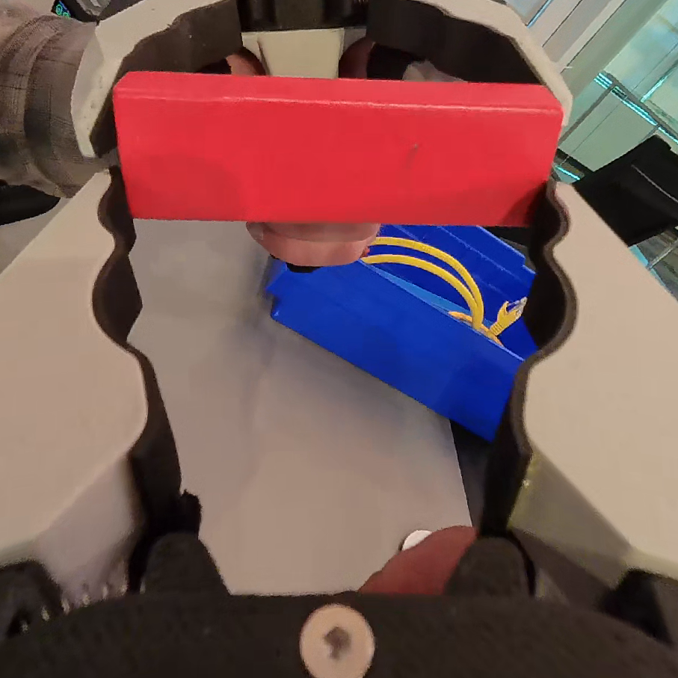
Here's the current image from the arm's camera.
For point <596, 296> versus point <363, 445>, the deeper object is point <363, 445>.
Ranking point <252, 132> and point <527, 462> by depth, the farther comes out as point <252, 132>.
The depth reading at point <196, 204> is 12.5cm.
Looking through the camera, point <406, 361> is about 53.1cm away.
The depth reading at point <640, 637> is 5.6cm.
